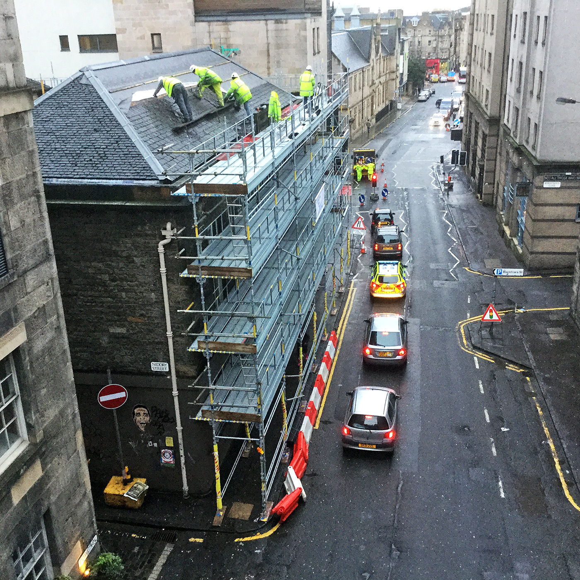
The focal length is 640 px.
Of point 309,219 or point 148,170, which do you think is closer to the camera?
point 148,170

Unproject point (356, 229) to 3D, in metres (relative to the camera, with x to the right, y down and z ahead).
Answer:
(3.63, -3.27, 34.47)

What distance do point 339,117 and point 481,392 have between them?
899 inches

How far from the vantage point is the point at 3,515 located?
1062cm

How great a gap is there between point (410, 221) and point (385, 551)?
30889 millimetres

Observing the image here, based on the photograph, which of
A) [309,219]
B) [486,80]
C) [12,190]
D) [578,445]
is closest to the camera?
[12,190]

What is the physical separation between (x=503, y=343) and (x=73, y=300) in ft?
57.2

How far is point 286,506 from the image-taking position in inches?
656

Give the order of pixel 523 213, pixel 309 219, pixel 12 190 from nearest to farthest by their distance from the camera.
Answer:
pixel 12 190 < pixel 309 219 < pixel 523 213

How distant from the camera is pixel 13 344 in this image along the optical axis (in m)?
10.8

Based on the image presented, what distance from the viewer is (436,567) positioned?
49.4 feet

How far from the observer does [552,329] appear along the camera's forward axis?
27.0 m

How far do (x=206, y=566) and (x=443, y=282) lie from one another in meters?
21.3

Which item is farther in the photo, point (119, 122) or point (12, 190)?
point (119, 122)

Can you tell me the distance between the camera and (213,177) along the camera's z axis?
14.4 meters

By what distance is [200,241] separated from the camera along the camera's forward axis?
14.8 meters

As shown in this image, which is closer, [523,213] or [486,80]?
[523,213]

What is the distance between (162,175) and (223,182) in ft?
5.62

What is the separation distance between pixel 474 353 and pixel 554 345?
3306mm

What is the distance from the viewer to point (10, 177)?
10.7m

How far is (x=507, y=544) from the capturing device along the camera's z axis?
15680 millimetres

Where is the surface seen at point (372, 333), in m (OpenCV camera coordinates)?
(3.19, 1.68, 24.67)

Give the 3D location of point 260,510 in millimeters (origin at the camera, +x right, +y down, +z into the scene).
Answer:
(-791, 5964, 17203)
